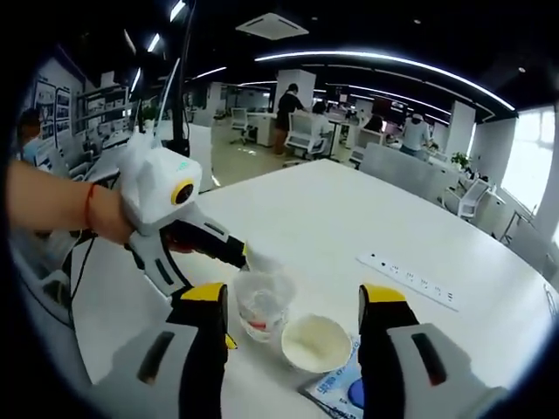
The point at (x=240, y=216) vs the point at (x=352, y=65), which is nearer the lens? the point at (x=240, y=216)
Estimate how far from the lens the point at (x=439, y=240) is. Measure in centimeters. 44 cm
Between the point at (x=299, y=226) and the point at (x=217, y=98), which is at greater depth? the point at (x=217, y=98)
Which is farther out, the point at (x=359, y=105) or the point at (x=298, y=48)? the point at (x=359, y=105)
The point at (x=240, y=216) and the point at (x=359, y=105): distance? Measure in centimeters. 493 cm
